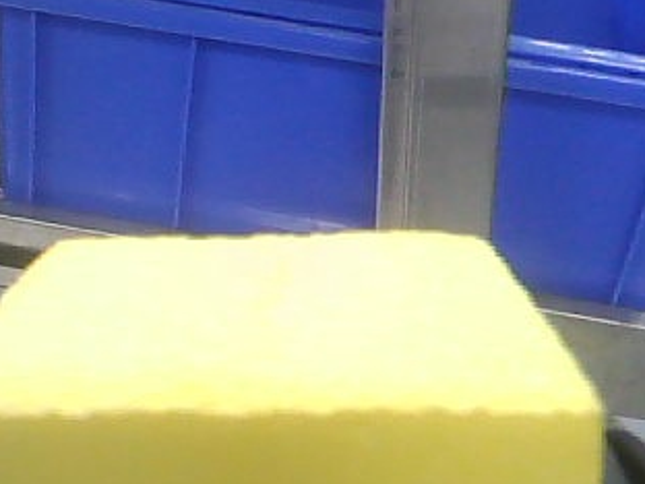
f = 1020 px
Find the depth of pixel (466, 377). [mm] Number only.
79
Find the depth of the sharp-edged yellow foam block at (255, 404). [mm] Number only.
75
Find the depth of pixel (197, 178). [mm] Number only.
657
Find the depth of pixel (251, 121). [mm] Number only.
638
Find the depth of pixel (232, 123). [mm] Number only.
639
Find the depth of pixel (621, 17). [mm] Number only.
806
